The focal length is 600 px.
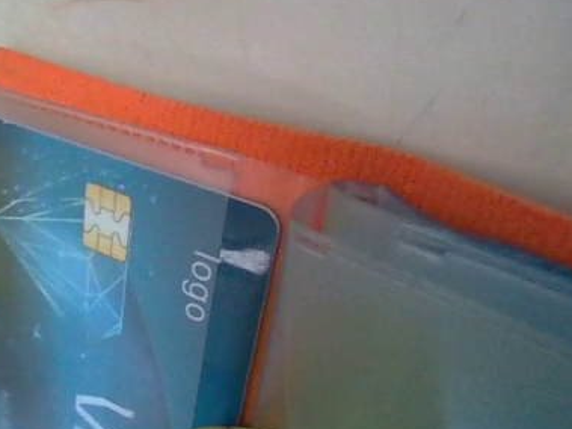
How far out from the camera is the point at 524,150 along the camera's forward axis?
67 mm

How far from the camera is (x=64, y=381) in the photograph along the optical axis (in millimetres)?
107

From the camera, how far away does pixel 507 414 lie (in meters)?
0.072

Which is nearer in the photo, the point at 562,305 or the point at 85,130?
the point at 562,305

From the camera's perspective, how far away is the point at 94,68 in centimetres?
9.4

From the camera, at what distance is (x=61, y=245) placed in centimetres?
9.8

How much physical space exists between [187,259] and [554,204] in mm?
48

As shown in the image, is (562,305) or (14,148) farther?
(14,148)

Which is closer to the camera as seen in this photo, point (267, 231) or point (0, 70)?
point (267, 231)

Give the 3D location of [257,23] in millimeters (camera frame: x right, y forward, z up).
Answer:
(-4, 79, 25)

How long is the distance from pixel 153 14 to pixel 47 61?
2.5 centimetres

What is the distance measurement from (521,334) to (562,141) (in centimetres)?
2.2

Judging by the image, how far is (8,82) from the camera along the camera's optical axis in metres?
0.102

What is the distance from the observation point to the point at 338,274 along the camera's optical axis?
0.077 metres

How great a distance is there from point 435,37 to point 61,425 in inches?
3.75

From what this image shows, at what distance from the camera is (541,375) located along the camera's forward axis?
0.070m

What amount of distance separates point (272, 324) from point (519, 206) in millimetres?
36

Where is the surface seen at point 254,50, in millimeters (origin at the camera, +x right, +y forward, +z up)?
(-4, 80, 22)

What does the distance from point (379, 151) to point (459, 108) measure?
1.0 cm

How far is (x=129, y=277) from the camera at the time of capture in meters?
0.093

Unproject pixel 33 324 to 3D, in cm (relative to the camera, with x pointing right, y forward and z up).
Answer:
(-4.7, 10.6, -2.1)
